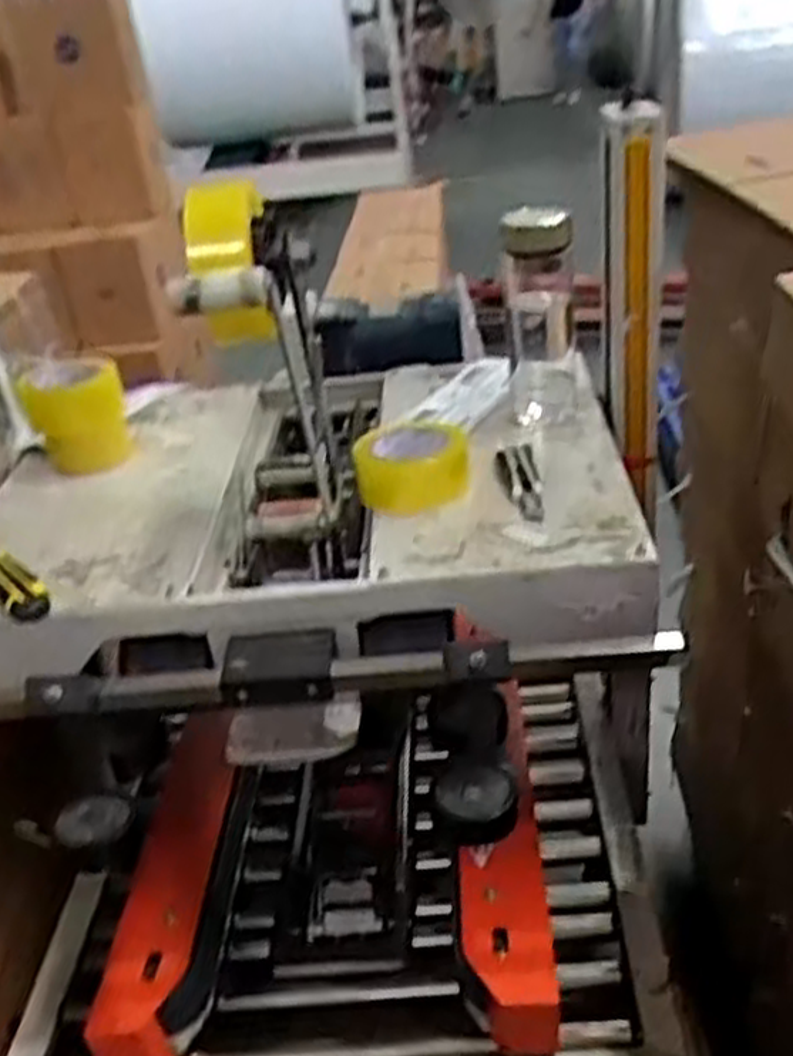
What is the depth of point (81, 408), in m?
1.087
